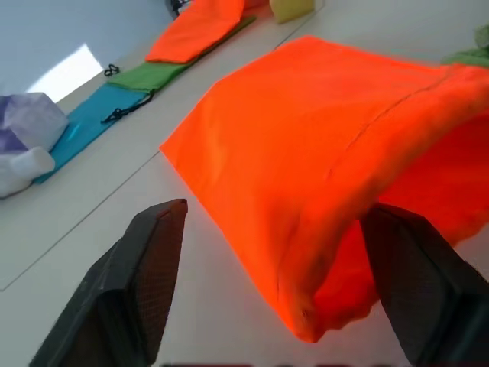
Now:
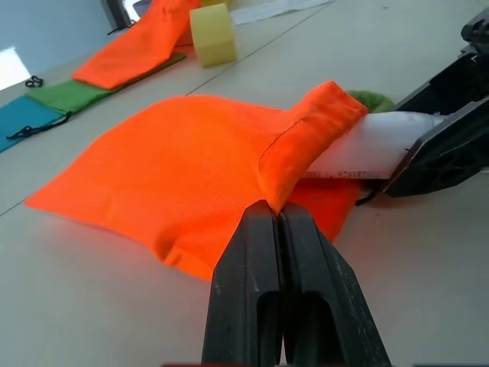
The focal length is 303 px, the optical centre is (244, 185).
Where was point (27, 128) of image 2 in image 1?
[117, 110]
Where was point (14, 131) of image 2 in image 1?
[106, 115]
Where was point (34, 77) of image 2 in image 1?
[110, 66]
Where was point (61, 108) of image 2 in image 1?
[144, 88]
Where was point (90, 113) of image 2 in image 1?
[172, 88]
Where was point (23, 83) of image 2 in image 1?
[101, 74]
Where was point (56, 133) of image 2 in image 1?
[145, 111]
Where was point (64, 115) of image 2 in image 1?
[148, 94]
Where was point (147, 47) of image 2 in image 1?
[214, 14]
